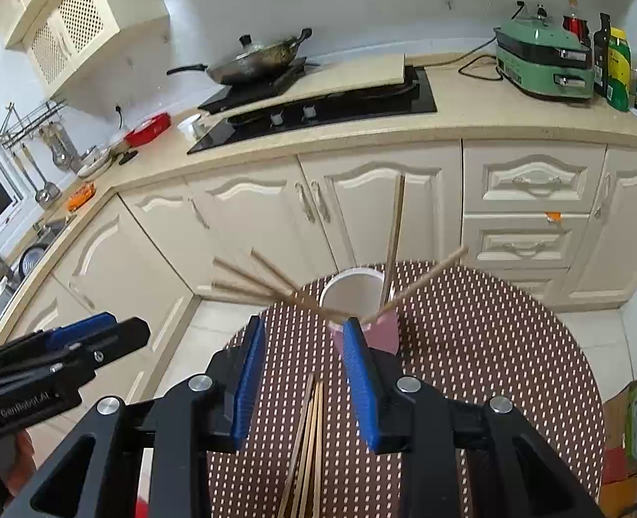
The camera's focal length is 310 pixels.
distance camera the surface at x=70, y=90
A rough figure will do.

About 110cm

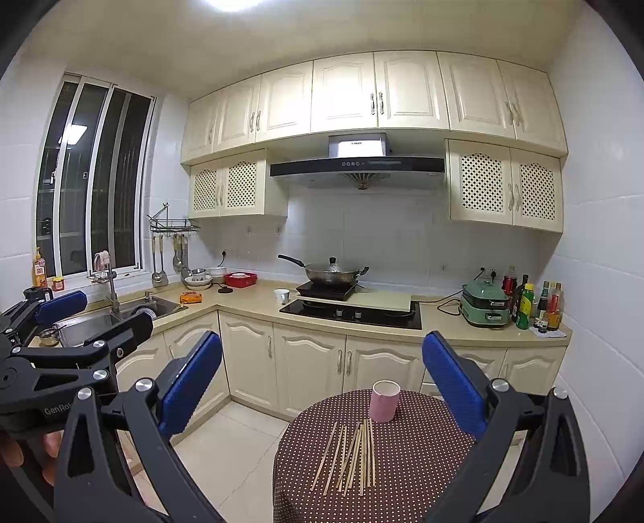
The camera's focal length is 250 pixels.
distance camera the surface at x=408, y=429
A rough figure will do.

About 56cm

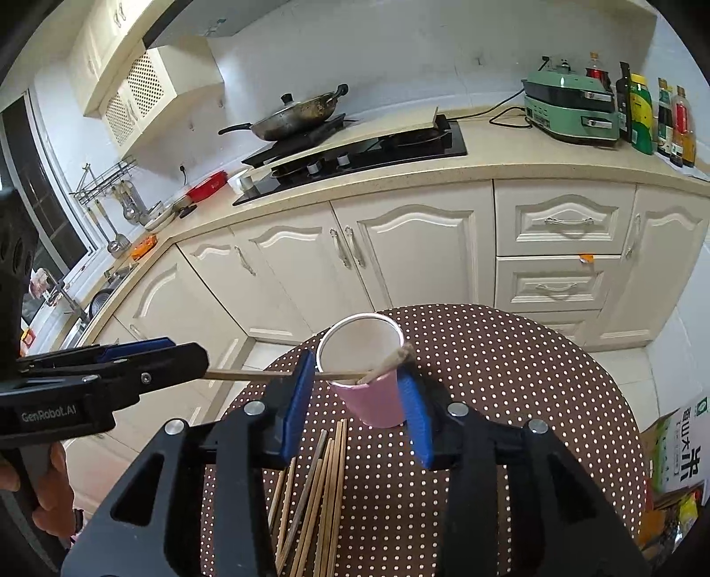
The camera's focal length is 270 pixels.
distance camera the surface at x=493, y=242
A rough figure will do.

About 61cm

